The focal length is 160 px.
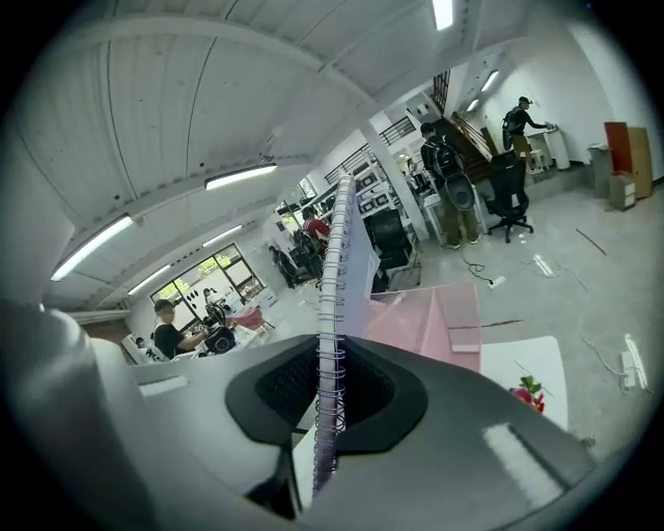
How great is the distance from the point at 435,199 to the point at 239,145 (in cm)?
303.9

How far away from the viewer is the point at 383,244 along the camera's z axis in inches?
85.13

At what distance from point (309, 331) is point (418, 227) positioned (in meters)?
2.868

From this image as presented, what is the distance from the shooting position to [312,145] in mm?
2963

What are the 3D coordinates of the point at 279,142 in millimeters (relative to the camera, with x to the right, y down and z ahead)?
(-918, -1980, 2228)

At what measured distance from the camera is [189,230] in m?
2.855

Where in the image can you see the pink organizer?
(436, 320)

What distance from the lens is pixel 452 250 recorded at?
79.83 inches

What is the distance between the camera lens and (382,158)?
2.610 metres

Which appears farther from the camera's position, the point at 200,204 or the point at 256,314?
the point at 256,314

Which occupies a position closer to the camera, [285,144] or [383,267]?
[383,267]

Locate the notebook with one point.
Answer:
[354,249]

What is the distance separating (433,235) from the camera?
274.4 centimetres

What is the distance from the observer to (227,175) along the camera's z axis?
5.520 feet

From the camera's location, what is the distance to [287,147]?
99.62 inches

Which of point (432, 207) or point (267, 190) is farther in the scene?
point (267, 190)

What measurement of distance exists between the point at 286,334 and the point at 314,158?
399.1cm

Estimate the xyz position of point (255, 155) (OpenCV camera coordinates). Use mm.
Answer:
(-1288, -1719, 2156)

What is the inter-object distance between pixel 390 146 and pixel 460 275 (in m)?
8.138
